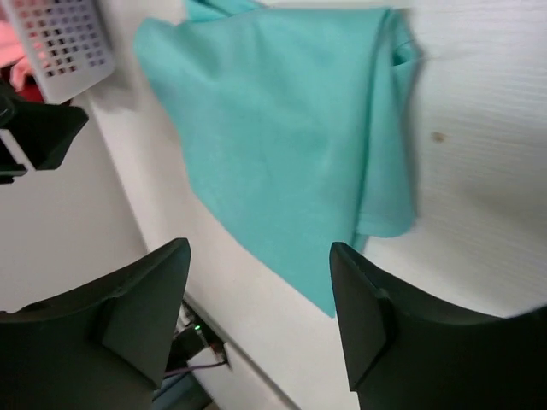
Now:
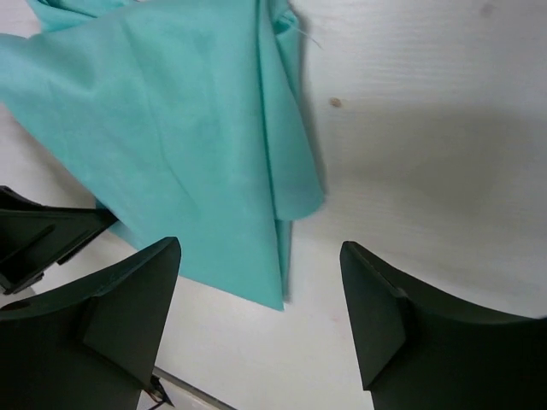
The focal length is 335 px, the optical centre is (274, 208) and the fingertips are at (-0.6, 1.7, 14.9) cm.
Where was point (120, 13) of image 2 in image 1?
[253, 15]
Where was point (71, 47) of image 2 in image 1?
[206, 39]
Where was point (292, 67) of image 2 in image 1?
[402, 97]
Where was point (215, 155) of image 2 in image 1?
[309, 159]
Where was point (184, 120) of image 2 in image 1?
[288, 122]
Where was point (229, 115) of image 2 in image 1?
[332, 127]
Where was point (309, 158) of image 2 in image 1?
[404, 183]
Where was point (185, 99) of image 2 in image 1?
[294, 104]
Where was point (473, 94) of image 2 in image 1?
out of view
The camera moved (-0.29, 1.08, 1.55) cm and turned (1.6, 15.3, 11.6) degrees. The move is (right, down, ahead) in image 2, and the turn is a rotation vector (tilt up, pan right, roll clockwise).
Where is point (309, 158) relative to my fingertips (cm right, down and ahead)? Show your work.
Same point in image 1: (404, 183)
Lens distortion: small
With the camera's turn undone = (404, 183) rotated by (-1.6, -15.3, -11.6) degrees = (303, 178)
Parallax in y = 178 - 158 = 20 px
Pixels from centre = 178 - 208 = -30 px
Depth = (focal length × move down - pixels from centre × move ahead) / parallax = (335 × 1.08 - (-30) × 1.55) / 20 = (361.8 - (-46.5)) / 20 = 408.3 / 20 = 20.4 cm
Right of the camera = (x - centre x) × depth / focal length = (309 - 274) × 20.4 / 335 = 2.1 cm
Down from the camera = (y - centre y) × depth / focal length = (158 - 208) × 20.4 / 335 = -3.0 cm
Offset = (right, down, depth) - fingertips = (2.1, -3.0, 20.4) - (-0.6, 1.7, 14.9) = (2.7, -4.7, 5.5) cm
Between the fingers? no
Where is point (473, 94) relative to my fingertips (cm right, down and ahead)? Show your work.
Same point in image 1: out of view, so can't triangulate
Depth by eye ≈ 15.0 cm
Right of the camera = (x - centre x) × depth / focal length = (473 - 274) × 15.0 / 335 = 8.9 cm
Down from the camera = (y - centre y) × depth / focal length = (94 - 208) × 15.0 / 335 = -5.1 cm
Offset = (right, down, depth) - fingertips = (8.9, -5.1, 15.0) - (-0.6, 1.7, 14.9) = (9.5, -6.8, 0.1) cm
Between the fingers? no
